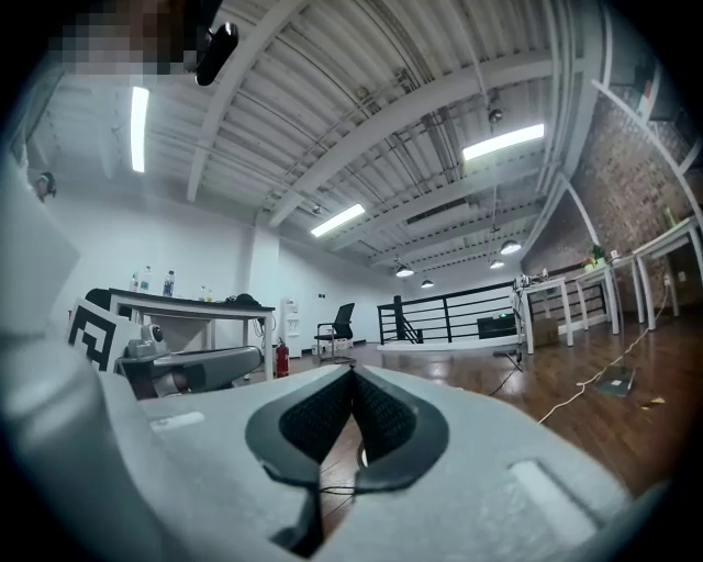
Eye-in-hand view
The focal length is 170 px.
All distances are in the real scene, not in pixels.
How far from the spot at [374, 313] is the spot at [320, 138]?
It comes to 4.97 m.
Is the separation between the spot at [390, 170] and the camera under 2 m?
no
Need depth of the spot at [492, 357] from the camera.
Looks like 1.54 m.
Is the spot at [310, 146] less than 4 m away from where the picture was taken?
yes
